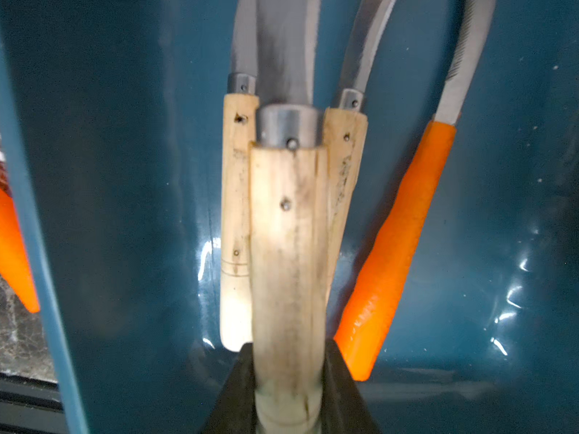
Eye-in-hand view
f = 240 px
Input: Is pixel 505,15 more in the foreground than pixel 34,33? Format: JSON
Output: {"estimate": false}
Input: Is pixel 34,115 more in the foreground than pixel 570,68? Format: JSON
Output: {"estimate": true}
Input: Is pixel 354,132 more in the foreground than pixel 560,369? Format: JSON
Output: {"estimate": true}
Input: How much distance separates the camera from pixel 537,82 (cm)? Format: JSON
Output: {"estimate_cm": 12.8}
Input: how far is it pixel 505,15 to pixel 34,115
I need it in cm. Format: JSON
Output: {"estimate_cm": 20.3}
